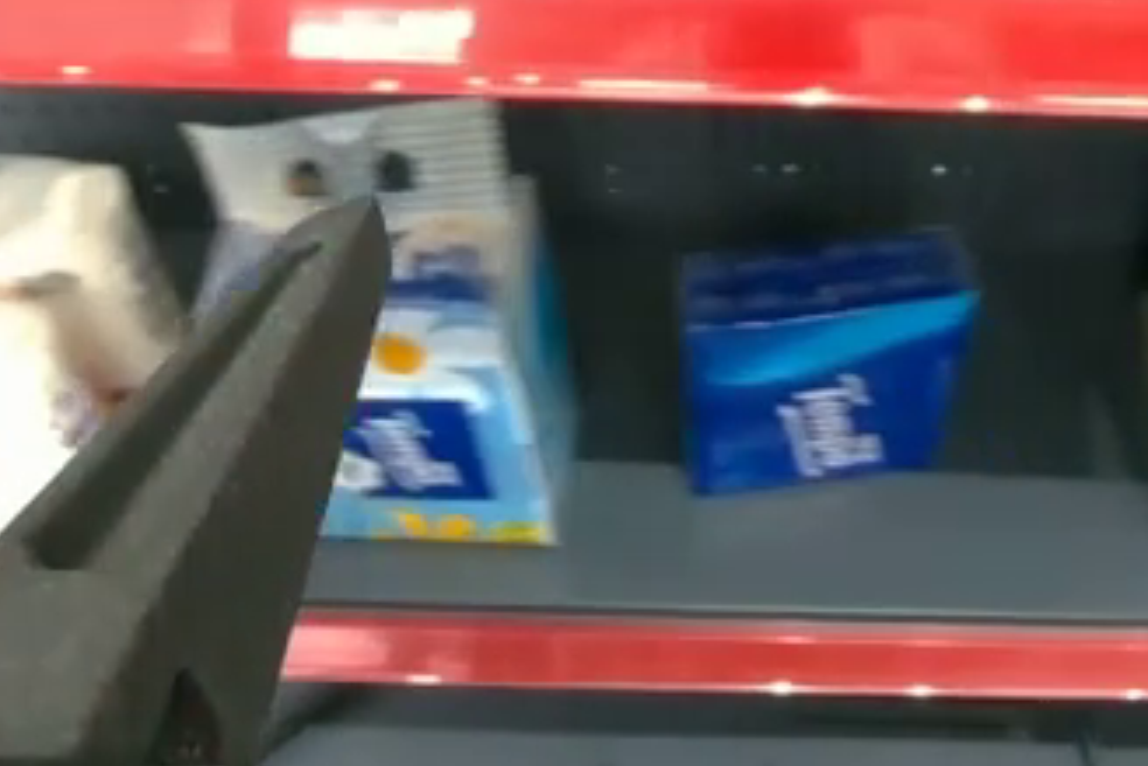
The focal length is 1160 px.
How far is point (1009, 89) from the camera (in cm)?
32.0
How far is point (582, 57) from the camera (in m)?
0.32
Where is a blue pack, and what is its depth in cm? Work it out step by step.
Position in the image: (824, 330)
Edges: (688, 377), (962, 347)
Size in pixels = √((962 − 688)² + (377 − 347)²) = 276 px
Physical size ≈ 14.3 cm
Distance from the camera = focal length × physical size / size in pixels = 1160 × 14.3 / 276 = 60.1 cm
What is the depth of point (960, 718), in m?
0.97
